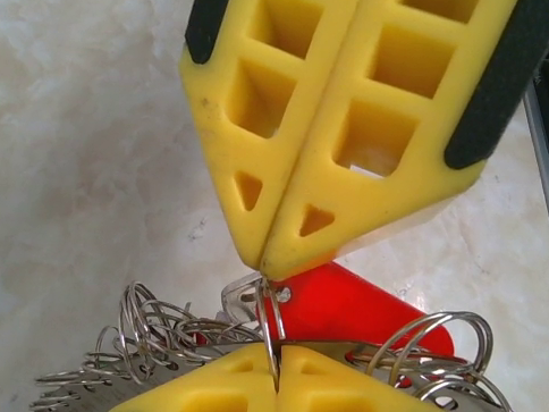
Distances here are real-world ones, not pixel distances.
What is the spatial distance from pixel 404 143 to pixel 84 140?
248 millimetres

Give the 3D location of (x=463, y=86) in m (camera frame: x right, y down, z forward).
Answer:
(0.026, -0.016, 0.061)

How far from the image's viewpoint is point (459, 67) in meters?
0.060

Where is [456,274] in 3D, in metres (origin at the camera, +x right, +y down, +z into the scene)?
(0.104, 0.039, 0.254)

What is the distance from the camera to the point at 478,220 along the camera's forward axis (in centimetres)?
27.5

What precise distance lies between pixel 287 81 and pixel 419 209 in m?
0.028

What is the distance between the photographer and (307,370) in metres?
0.082

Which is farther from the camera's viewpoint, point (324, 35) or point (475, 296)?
point (475, 296)

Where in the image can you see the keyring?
(148,345)

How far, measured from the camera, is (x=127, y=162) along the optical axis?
10.59 inches

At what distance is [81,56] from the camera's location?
0.312 m

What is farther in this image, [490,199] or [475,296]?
[490,199]

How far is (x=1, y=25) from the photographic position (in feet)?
1.048

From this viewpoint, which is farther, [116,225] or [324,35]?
[116,225]

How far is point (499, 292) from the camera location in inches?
9.87

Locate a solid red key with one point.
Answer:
(369, 311)

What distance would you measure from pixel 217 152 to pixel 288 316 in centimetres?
4.3

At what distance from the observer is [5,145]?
0.266m
